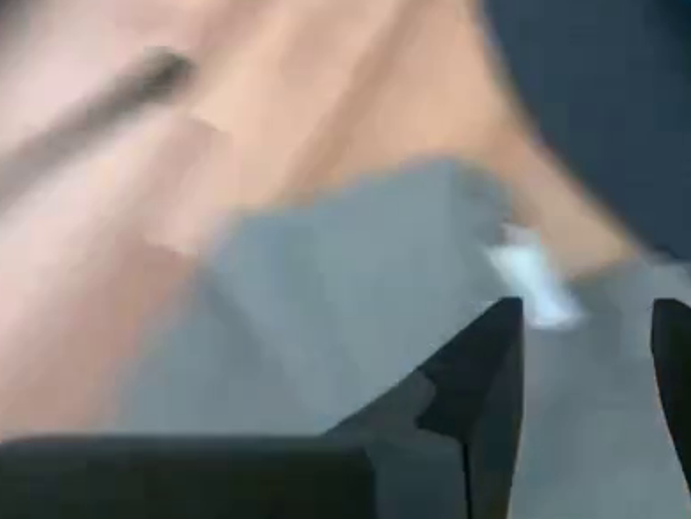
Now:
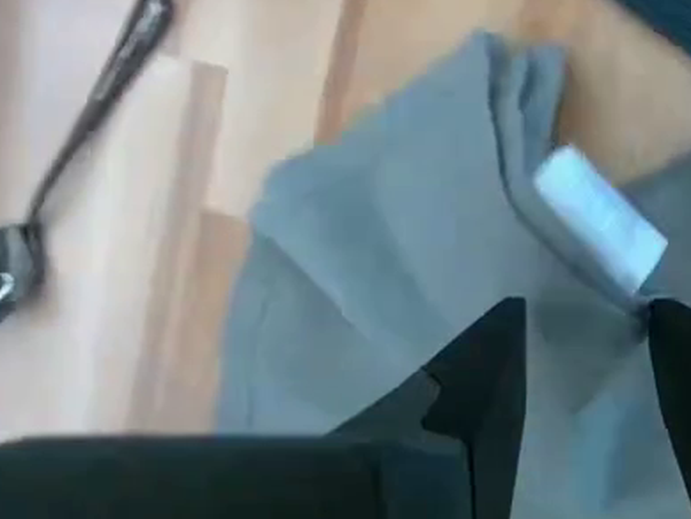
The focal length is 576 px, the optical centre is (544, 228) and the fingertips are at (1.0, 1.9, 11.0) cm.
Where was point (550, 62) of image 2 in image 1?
[494, 191]
